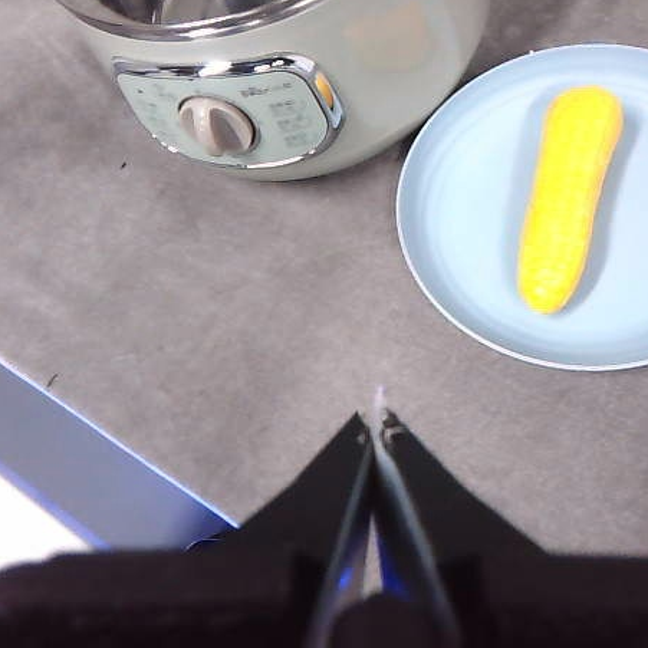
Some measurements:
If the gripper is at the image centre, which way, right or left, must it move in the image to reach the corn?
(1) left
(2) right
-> (2) right
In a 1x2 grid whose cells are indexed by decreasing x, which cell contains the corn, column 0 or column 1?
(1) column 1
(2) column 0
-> (2) column 0
